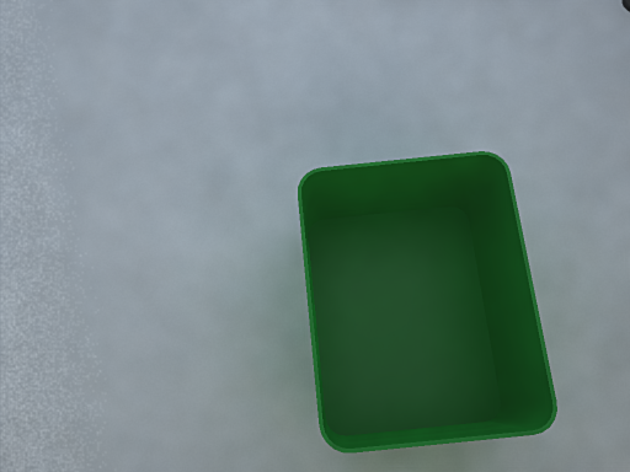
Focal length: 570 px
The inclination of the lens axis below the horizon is 74°.
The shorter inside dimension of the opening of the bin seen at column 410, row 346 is 8.4 centimetres.
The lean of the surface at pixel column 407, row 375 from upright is 90°.
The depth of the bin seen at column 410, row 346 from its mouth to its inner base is 6.8 centimetres.
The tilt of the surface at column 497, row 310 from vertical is 0°.
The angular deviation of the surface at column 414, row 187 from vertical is 0°.
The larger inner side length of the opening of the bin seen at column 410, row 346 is 10.9 centimetres.
